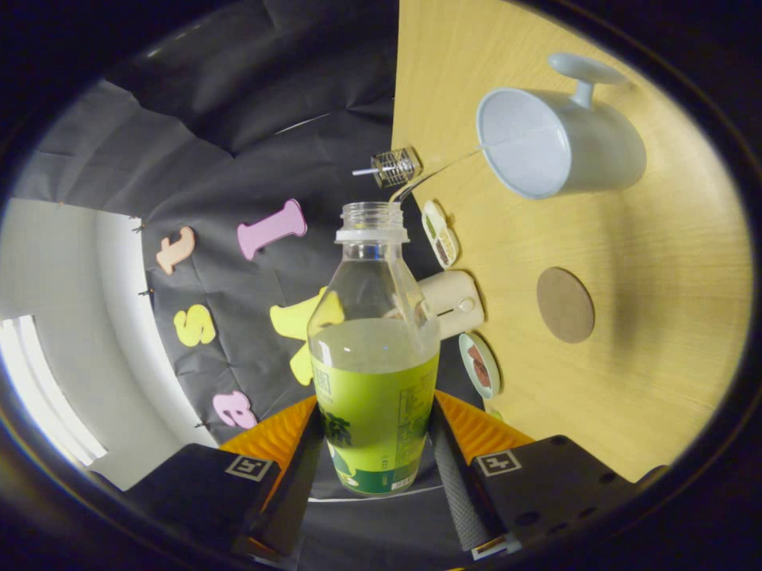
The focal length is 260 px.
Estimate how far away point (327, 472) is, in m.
0.807
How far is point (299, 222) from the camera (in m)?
0.841
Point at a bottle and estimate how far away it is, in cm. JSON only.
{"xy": [371, 327], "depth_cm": 9.6}
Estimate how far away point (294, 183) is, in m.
0.833
